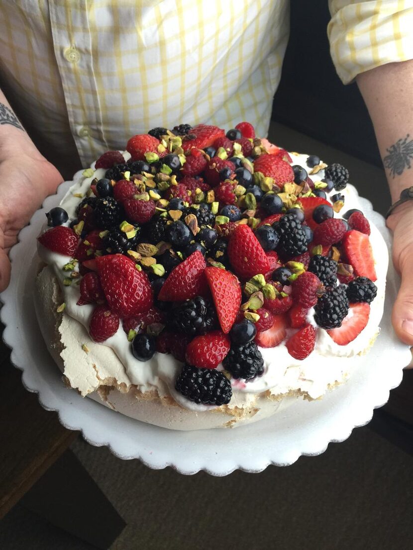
> How wide is the berry pavlova at (208,278), so I know how far to open the claw? Report lengths in mm.
212 mm.
> Tell me how far into the scene the berry pavlova at (208,278) sits, measured from the camera. Report lengths in mm.
449 mm.
> What's the biggest dimension of the blackberry at (204,385)? Report lengths in mm.
32 mm.
> Please work out how wide the raspberry at (306,289) is. Report lengths in mm.
21 mm.
